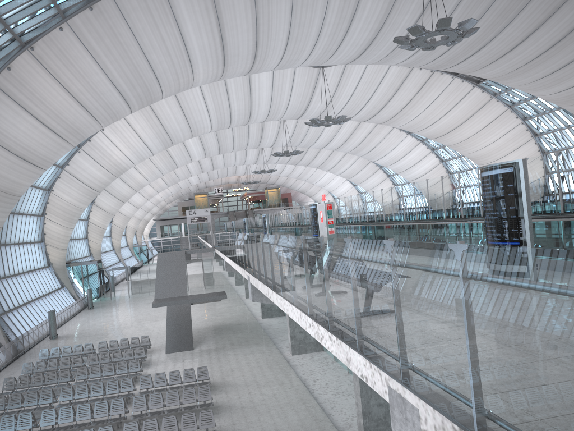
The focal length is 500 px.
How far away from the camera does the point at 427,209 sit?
16.2m

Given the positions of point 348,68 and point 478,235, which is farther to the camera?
point 348,68

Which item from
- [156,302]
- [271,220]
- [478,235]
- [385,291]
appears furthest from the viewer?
[271,220]

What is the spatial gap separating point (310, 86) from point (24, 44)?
88.9 feet

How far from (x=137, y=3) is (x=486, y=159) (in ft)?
139

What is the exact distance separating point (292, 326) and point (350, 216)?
5.95 metres

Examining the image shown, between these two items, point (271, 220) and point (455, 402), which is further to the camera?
point (271, 220)

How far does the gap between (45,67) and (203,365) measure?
15944 mm

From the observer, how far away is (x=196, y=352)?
25496 millimetres

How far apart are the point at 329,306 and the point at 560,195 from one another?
24.1 feet

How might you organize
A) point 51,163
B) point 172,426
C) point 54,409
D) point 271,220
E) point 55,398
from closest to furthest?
1. point 172,426
2. point 54,409
3. point 55,398
4. point 51,163
5. point 271,220

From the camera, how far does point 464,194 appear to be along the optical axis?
14001mm

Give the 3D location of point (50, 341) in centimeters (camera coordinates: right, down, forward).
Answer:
(-1515, 805, 3179)

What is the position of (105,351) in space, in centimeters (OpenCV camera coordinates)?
(-962, 716, 2630)

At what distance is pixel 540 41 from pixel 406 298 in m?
34.1

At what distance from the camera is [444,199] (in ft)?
49.7

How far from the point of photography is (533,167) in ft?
36.5

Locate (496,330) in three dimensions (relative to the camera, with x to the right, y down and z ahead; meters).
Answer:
(1.02, 0.56, 2.42)

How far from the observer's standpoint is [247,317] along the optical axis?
3360 cm

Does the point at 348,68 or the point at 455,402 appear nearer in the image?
the point at 455,402

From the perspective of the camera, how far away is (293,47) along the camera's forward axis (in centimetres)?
3032

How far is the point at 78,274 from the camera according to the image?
49.5 m

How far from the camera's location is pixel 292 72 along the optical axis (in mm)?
43161
